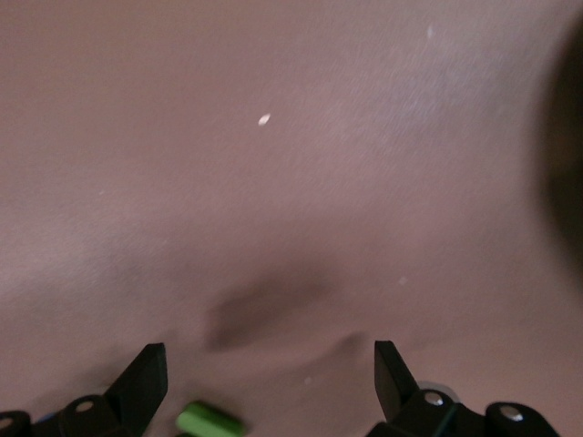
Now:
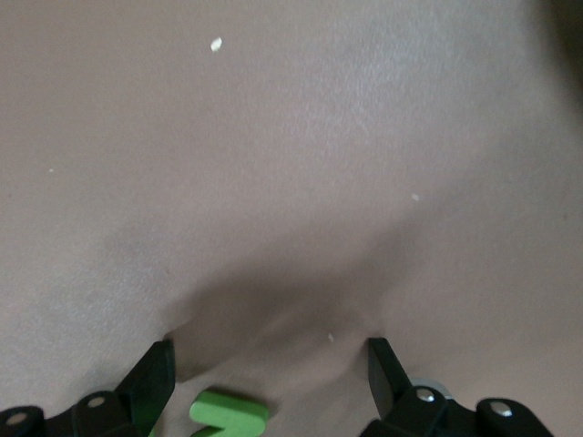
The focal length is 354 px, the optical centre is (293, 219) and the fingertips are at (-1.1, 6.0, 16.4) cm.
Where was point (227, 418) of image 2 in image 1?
[208, 431]
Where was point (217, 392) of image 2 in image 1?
[203, 406]
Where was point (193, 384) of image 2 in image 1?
[181, 395]
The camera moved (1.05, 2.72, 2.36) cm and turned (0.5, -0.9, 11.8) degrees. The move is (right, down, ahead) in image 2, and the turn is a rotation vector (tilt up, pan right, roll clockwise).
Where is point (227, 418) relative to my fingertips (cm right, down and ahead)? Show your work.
Match in image 1: (208, 431)
Lens distortion: small
Corrected for the turn = (208, 431) rotated by (-0.5, 0.9, -11.8) degrees = (259, 447)
Disparity in x = 259 - 227 = 32 px
Pixels from centre = 259 - 293 = -34 px
Depth = (focal length * move right - pixels from centre * move ahead) / disparity = (354 * 1.05 - (-34) * 2.36) / 32 = (371.7 - (-80.24)) / 32 = 451.94 / 32 = 14.1 cm
Right of the camera = (x - centre x) * depth / focal length = (227 - 293) * 14.1 / 354 = -2.6 cm
Down from the camera = (y - centre y) * depth / focal length = (418 - 219) * 14.1 / 354 = 7.9 cm
Offset = (right, down, depth) - fingertips = (-2.6, 7.9, 14.1) - (-1.1, 6.0, 16.4) = (-1.5, 1.9, -2.3) cm
Is that point where the fingertips would close? maybe
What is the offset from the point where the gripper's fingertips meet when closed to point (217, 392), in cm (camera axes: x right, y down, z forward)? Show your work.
Match in image 1: (203, 406)
Lens distortion: small
Corrected for the turn = (203, 406) rotated by (-0.5, 0.9, -11.8) degrees = (249, 423)
Disparity in x = 249 - 217 = 32 px
Pixels from centre = 249 - 293 = -44 px
Depth = (focal length * move right - pixels from centre * move ahead) / disparity = (354 * 1.05 - (-44) * 2.36) / 32 = (371.7 - (-103.84)) / 32 = 475.54 / 32 = 14.9 cm
Right of the camera ~ -3.3 cm
Down from the camera ~ 7.4 cm
Offset = (right, down, depth) - fingertips = (-3.3, 7.4, 14.9) - (-1.1, 6.0, 16.4) = (-2.2, 1.4, -1.5) cm
Is that point where the fingertips would close? maybe
